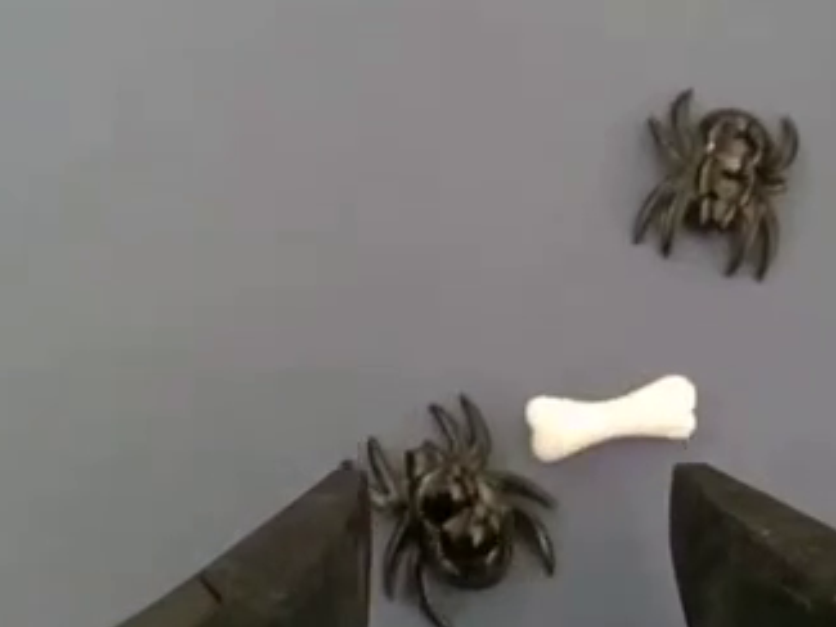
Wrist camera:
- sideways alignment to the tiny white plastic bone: Right: 1.5 centimetres.
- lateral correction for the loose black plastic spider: Left: 0.8 centimetres.
